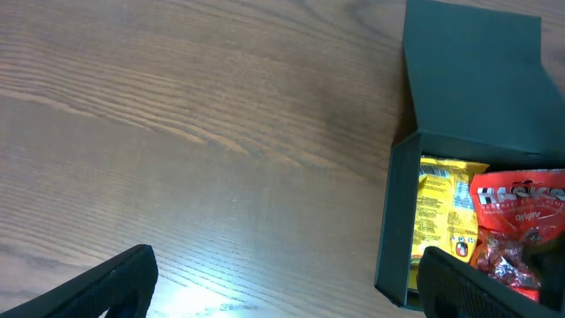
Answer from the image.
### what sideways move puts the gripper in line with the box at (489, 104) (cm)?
right: 24.7

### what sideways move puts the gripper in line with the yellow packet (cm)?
right: 18.7

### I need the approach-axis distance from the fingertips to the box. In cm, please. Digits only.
26.6

